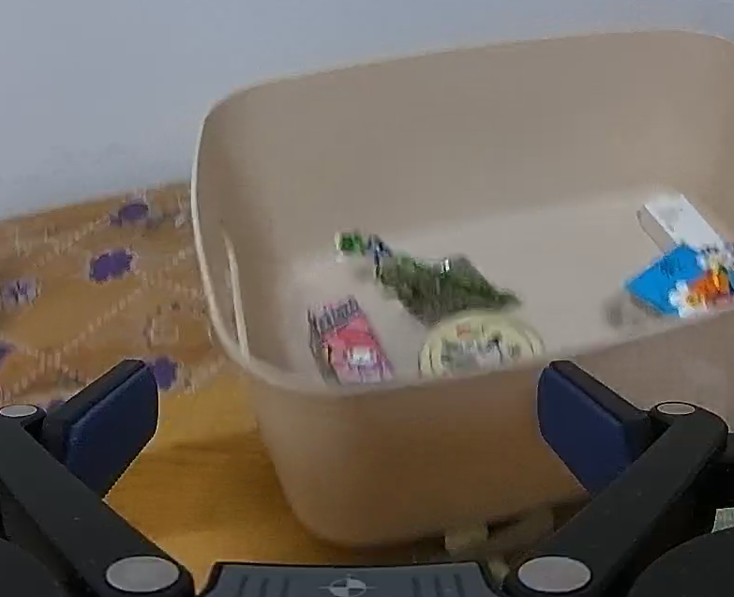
distance from camera to the blue tissue pack at <694, 284>:
291 mm
far object the green wrapper at <441, 282> vs the white box at <680, 223>:
the white box
point <39, 33> or the pink packet at <349, 352> in front:
the pink packet at <349, 352>
camera depth of the beige plastic bin at <539, 78>:
362 mm
the patterned cloth at <70, 284> observed depth:
412 mm
camera-to-point <562, 244> distance:
403 mm
point <187, 135> depth (from camera):
480 mm
point <526, 419> or point <313, 42> in front:
point <526, 419>
